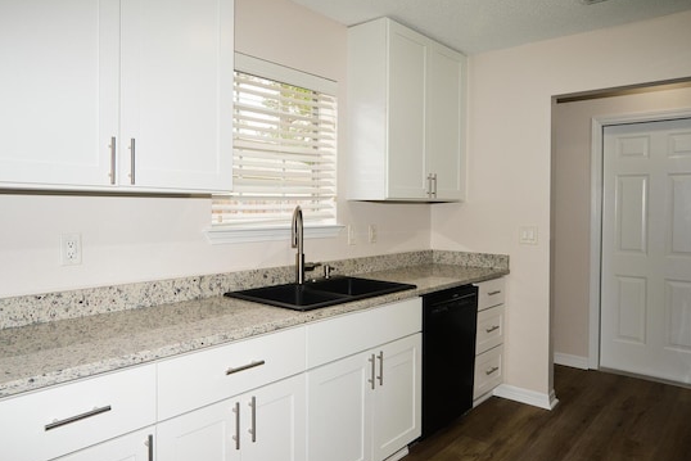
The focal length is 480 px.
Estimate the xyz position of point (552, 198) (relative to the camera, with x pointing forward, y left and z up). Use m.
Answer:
(3.24, -1.43, 0.22)

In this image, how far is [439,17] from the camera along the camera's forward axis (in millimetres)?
2791

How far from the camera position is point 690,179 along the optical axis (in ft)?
11.4

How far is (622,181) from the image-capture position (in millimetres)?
3803

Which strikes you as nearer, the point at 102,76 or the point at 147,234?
the point at 102,76

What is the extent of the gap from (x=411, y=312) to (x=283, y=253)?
2.51ft

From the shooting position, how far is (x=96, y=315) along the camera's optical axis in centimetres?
190

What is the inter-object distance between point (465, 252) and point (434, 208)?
1.39ft

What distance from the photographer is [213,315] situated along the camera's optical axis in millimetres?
1928

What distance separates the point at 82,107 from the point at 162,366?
0.86 metres

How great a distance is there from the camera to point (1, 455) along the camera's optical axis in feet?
4.05

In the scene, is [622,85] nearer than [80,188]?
No

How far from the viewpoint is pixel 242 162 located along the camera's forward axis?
2462 millimetres

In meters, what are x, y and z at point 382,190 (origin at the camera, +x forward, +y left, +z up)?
(2.86, -0.22, 0.24)

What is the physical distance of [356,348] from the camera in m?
2.19

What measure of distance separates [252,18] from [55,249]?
143 cm

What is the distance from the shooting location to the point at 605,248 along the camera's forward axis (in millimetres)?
3927

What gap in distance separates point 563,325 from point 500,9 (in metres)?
2.73

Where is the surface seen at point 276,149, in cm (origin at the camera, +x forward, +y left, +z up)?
(262, 37, 44)

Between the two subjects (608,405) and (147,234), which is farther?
(608,405)

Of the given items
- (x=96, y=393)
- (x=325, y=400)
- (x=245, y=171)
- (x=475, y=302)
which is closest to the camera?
(x=96, y=393)

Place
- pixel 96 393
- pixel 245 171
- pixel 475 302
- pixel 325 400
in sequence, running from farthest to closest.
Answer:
pixel 475 302 → pixel 245 171 → pixel 325 400 → pixel 96 393

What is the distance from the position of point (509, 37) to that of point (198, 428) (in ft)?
9.53
